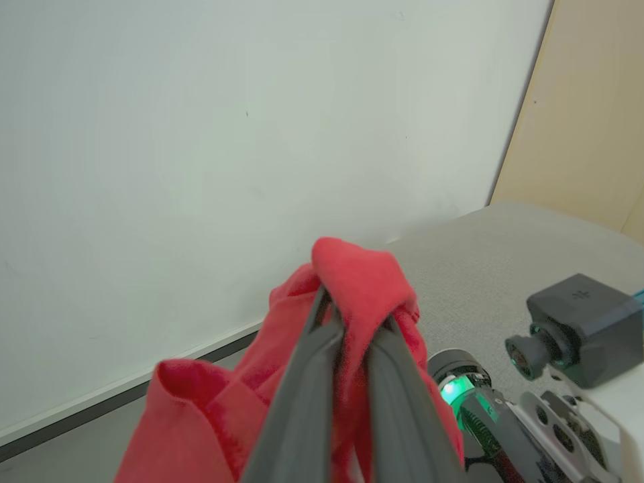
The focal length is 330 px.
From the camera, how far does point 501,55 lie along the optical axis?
1205 millimetres

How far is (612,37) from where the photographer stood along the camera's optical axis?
3.803ft

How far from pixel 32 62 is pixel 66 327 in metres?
0.420

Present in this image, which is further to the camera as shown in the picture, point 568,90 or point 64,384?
point 568,90

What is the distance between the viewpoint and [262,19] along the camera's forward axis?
2.093 ft

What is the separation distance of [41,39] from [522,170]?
1.681 metres

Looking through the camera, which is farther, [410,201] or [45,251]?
[410,201]

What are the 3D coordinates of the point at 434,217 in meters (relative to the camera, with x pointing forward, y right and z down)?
(1.291, 0.452, -0.099)

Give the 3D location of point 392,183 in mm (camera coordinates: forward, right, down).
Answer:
(1053, 228, -188)

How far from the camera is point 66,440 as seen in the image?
65.6cm

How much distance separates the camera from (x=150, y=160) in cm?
59.2

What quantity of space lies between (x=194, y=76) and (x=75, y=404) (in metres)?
0.667

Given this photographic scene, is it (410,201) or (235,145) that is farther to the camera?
(410,201)

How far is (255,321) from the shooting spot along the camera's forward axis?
0.884 meters

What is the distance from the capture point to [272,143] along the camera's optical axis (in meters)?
0.740

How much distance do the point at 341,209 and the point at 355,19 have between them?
463 millimetres

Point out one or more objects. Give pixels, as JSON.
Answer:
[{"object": "red clothing", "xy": [354, 275]}]

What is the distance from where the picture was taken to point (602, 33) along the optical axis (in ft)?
3.864
